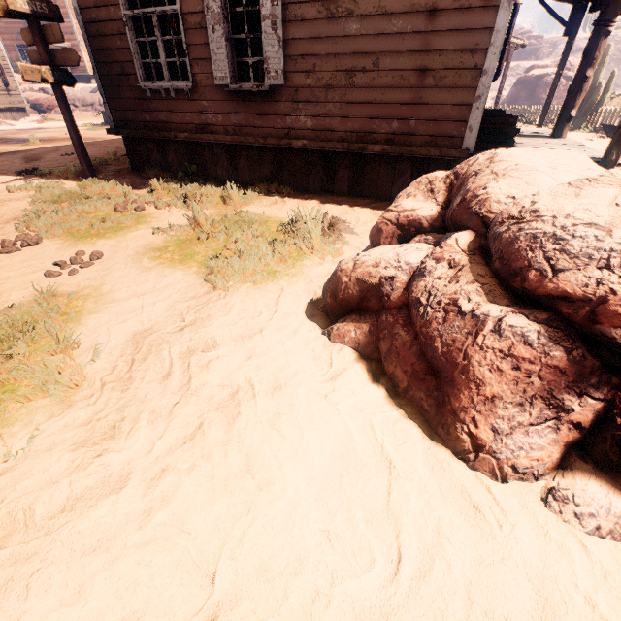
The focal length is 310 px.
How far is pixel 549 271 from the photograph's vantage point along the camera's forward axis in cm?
153

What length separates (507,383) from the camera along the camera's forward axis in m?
1.60

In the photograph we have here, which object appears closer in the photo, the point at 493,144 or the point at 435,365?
the point at 435,365

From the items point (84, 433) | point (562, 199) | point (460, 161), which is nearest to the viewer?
point (562, 199)

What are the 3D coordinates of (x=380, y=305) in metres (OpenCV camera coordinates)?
(0.54, -0.04, 2.39)

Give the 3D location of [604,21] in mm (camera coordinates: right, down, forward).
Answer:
(5247, -5160, 5551)

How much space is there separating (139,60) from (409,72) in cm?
553

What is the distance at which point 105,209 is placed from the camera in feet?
17.3

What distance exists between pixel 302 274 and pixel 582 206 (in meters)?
2.43

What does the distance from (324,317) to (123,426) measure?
1.71 meters

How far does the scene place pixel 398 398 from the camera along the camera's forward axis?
6.89 ft

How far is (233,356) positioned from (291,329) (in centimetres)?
56

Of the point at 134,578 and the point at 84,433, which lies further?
the point at 84,433

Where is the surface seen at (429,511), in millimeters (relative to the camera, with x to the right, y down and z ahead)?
(585, 992, 1529)

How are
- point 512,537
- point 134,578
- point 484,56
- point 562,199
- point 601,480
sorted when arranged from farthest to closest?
point 484,56 → point 562,199 → point 601,480 → point 512,537 → point 134,578

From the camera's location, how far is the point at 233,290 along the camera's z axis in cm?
321

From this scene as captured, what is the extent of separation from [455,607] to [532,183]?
2407mm

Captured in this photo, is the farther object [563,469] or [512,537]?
[563,469]

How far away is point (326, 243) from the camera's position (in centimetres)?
390

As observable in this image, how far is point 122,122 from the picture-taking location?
7348mm

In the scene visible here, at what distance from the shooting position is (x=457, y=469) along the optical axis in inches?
67.3

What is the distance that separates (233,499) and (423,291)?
162 centimetres

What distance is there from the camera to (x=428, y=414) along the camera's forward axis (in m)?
1.94
